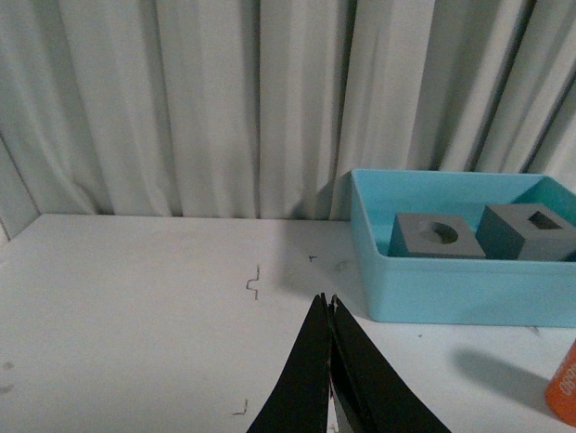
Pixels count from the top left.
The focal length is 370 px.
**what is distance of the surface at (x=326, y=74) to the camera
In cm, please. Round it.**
51 cm

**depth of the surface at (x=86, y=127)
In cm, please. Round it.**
57 cm

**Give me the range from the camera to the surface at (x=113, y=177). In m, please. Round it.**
0.60 m

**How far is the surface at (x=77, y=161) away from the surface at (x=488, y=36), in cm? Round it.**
64 cm

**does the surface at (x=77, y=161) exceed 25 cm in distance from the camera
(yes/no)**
yes

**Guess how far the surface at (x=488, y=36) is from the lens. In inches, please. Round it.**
19 in

